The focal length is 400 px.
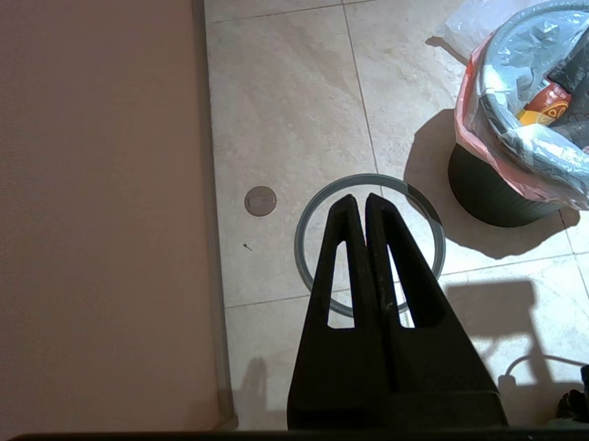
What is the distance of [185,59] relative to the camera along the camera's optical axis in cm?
70.0

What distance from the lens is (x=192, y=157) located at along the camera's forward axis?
2.135 feet

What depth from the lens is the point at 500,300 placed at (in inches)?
24.96

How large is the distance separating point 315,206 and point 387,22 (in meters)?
0.454

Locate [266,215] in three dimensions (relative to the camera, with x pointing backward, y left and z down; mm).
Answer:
(-720, 50, -9)

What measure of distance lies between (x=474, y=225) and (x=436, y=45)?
400 millimetres

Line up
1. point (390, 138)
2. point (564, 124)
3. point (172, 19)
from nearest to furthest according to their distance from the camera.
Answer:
point (564, 124) → point (172, 19) → point (390, 138)

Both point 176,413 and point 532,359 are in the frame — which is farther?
point 532,359

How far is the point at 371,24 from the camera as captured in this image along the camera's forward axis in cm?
84.8

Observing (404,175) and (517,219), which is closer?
(517,219)

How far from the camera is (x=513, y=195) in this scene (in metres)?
0.560

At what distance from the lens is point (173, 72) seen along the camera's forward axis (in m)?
0.633

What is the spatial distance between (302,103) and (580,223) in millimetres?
554

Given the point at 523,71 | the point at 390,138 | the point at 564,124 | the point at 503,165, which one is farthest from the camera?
the point at 390,138

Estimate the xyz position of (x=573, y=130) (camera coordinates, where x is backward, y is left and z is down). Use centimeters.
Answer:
(-55.1, -40.6, -13.2)

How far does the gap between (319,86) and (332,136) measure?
0.119 m

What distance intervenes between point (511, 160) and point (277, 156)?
1.413 feet

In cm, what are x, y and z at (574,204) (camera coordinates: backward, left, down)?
(-42.7, -31.7, -1.8)

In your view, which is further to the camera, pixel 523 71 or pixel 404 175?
pixel 404 175

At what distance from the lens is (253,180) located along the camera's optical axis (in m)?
0.743

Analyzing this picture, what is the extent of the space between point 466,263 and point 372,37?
0.510 meters

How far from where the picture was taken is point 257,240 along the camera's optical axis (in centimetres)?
70.7

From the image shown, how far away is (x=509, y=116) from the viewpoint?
1.409 feet
